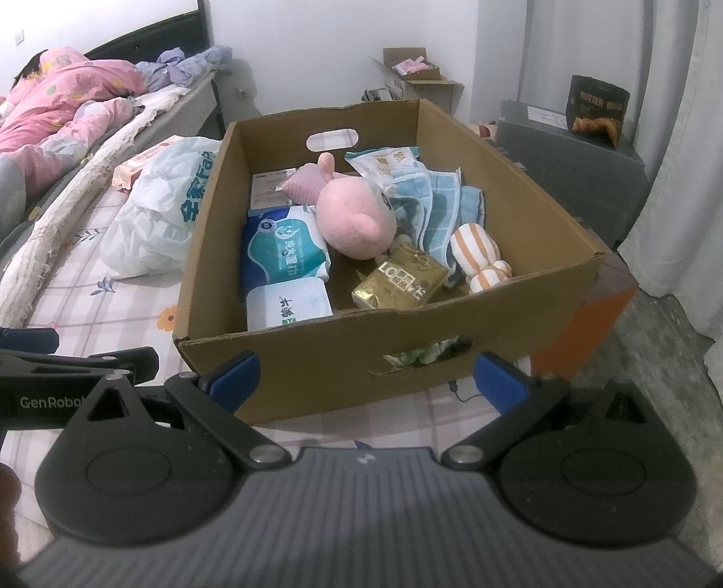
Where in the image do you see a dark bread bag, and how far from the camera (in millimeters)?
[597, 109], 756 millimeters

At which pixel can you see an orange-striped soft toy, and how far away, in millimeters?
(479, 258), 323 millimeters

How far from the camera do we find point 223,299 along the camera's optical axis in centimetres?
25.1

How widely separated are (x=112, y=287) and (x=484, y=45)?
1.623m

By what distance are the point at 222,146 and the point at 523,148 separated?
0.945 metres

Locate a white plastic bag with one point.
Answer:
(163,213)

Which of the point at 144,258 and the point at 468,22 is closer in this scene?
the point at 144,258

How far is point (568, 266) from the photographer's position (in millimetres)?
208

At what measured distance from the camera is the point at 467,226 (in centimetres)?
34.6

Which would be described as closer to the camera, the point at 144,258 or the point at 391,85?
the point at 144,258

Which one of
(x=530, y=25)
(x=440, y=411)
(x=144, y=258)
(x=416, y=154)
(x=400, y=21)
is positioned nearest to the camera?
(x=440, y=411)

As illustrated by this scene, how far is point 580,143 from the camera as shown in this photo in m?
0.846

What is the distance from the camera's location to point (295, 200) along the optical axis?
16.21 inches

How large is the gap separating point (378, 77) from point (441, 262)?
184.5cm

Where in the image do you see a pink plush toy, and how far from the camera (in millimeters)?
(353, 217), 306 millimeters

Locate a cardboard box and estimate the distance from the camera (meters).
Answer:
[316,367], 0.215 meters

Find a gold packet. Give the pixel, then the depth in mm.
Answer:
[402, 281], 313 mm

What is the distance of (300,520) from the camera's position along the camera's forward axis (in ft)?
0.135

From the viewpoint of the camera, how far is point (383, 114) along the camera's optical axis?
1.540 ft

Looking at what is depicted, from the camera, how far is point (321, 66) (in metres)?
1.658

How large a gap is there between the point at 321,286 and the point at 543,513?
25.1 centimetres

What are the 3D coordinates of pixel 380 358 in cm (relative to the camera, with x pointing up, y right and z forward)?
(-5.1, 0.8, 22.3)

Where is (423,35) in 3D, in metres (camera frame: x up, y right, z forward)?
(1.436, 0.320, 1.578)
